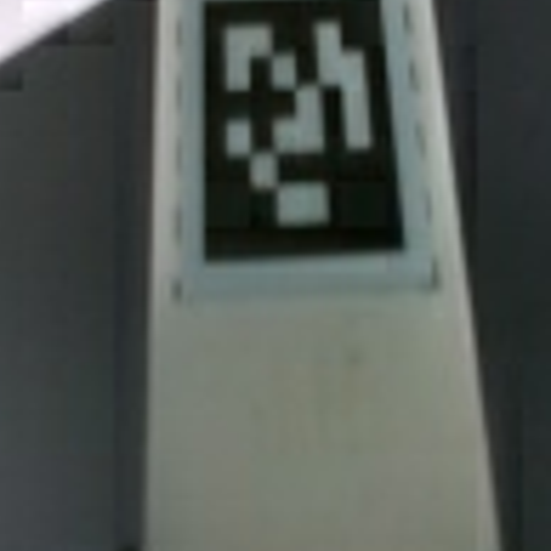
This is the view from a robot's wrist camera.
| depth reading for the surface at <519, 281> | 34.0 centimeters |
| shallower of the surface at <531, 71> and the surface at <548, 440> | the surface at <531, 71> |
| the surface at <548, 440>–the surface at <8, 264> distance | 22.0 centimeters |
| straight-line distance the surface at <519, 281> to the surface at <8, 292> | 18.8 centimeters |
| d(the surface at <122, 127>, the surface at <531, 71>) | 13.7 centimeters |
